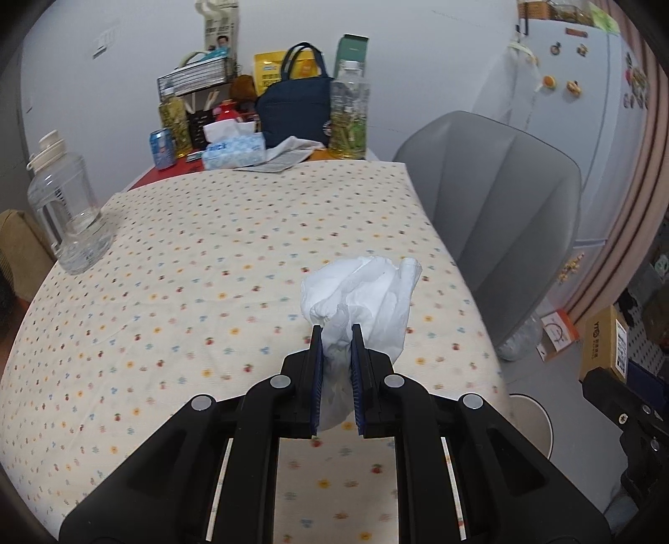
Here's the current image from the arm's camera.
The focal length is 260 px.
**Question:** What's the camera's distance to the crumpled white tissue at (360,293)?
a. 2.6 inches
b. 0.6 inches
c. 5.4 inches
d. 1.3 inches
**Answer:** c

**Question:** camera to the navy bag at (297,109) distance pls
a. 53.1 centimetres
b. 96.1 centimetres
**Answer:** a

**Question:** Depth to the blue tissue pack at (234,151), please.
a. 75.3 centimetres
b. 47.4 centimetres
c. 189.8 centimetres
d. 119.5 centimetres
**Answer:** b

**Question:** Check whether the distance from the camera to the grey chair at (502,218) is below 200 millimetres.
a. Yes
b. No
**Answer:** b

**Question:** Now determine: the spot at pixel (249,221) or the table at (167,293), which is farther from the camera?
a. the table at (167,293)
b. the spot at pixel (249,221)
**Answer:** b

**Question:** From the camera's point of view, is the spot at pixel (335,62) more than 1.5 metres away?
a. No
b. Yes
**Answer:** a

